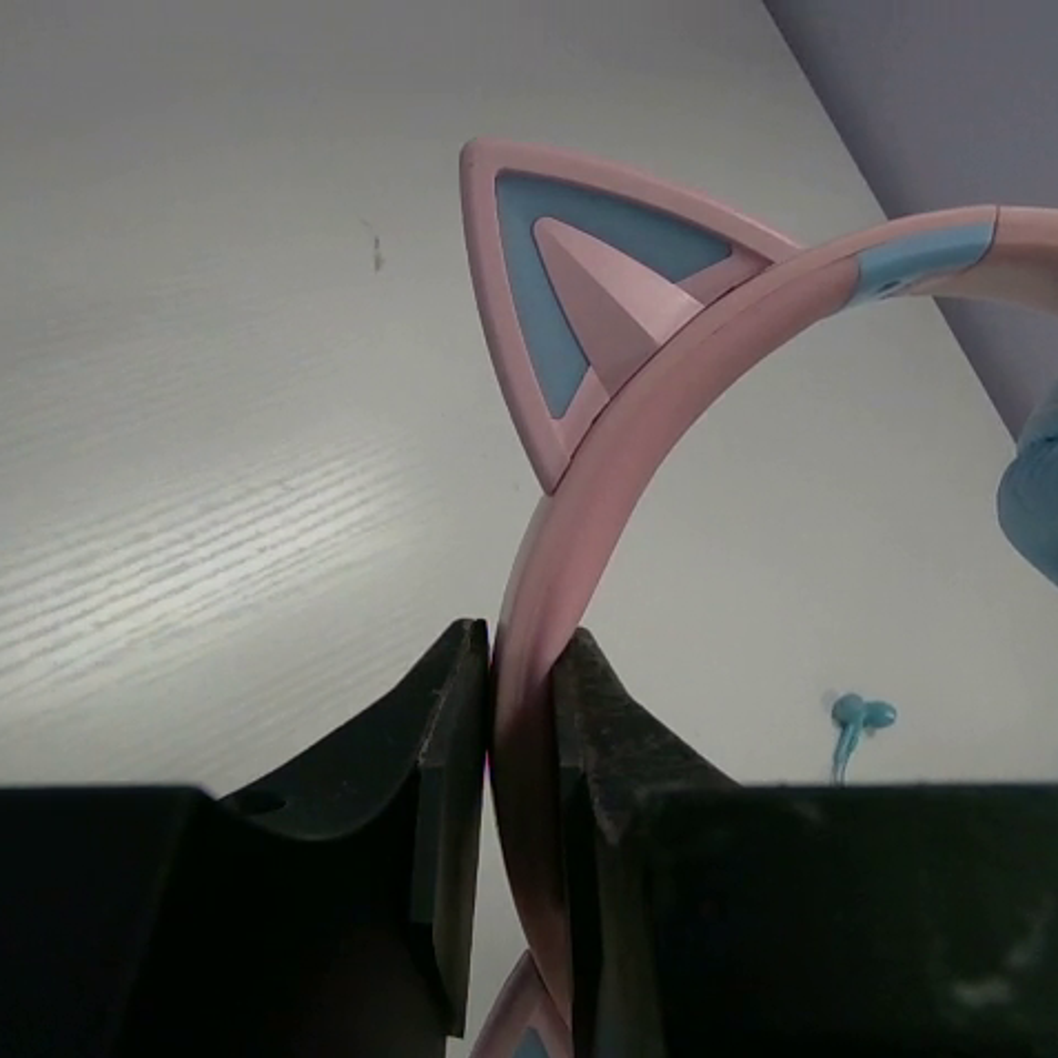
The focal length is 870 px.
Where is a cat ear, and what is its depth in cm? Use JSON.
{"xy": [595, 256], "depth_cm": 12.7}
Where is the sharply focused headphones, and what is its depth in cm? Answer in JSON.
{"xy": [628, 293], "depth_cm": 12.8}
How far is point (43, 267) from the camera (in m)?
0.314
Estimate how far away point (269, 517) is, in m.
0.331
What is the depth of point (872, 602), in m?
0.511
